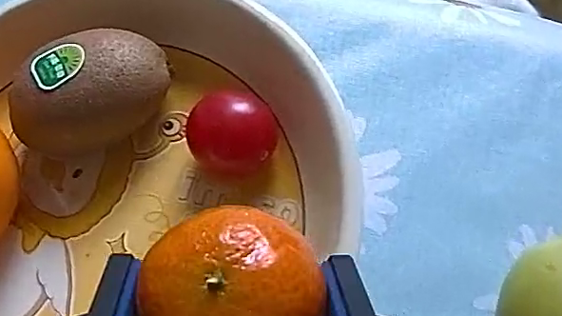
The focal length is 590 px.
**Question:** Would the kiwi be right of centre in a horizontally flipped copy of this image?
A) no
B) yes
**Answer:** B

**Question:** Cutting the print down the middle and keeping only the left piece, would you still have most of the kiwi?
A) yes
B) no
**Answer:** A

